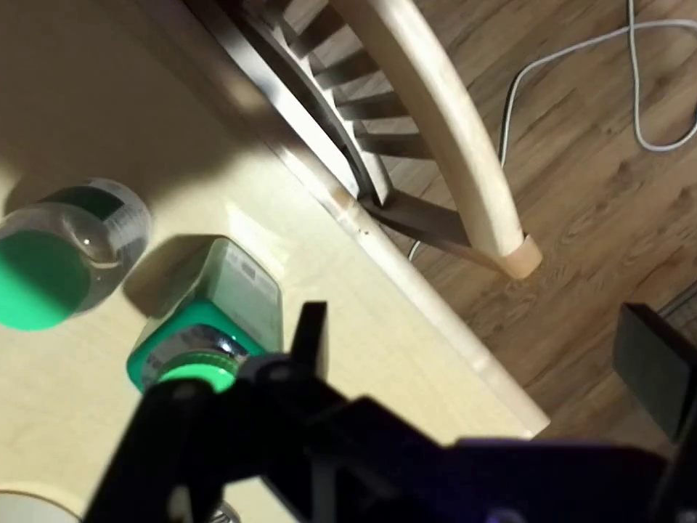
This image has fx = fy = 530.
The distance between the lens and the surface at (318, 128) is 78.2 cm.
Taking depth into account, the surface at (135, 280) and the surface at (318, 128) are 38.6 cm apart.
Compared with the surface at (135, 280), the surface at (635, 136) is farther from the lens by 88.6 cm.
